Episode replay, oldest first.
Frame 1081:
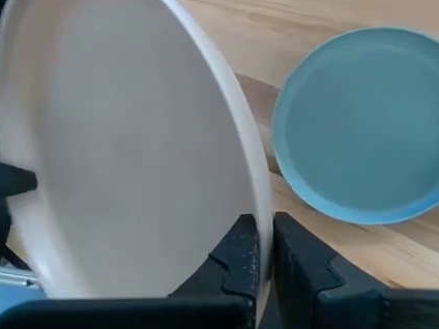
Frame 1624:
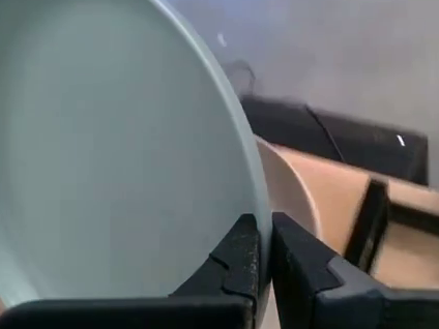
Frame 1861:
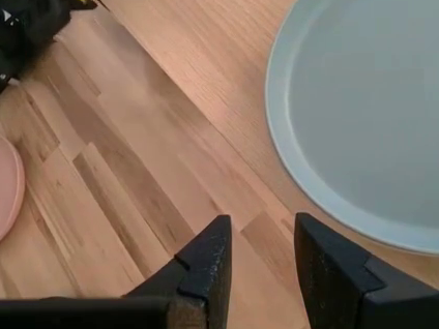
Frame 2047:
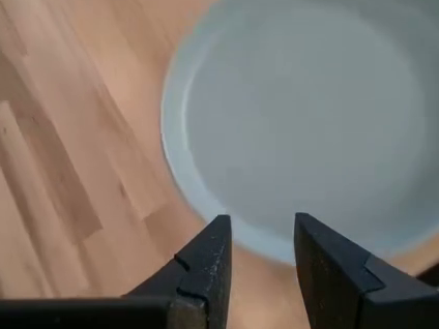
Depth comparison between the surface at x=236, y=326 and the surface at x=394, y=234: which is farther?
The surface at x=236, y=326
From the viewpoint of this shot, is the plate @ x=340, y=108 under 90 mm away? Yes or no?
No
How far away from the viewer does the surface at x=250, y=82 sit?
220 mm
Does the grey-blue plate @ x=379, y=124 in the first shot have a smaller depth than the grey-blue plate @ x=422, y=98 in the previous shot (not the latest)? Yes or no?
No
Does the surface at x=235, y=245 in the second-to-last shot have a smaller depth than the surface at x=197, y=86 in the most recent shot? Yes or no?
No
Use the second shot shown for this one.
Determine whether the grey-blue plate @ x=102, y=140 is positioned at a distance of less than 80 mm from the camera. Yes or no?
No
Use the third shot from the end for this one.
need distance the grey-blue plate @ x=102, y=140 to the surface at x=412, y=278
321 mm
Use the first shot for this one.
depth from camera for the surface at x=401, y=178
313 mm
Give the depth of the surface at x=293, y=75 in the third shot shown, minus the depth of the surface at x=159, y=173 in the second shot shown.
81 mm
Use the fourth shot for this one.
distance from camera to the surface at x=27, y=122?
451 mm
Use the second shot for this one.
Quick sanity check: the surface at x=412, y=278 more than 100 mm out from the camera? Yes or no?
Yes
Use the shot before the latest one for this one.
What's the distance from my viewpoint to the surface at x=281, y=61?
214 mm
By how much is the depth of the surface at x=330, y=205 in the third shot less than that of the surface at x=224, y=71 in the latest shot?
40 mm
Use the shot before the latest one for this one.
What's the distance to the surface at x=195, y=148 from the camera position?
427 mm
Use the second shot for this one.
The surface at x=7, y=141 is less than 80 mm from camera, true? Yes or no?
No
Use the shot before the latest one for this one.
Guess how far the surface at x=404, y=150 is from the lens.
187 mm
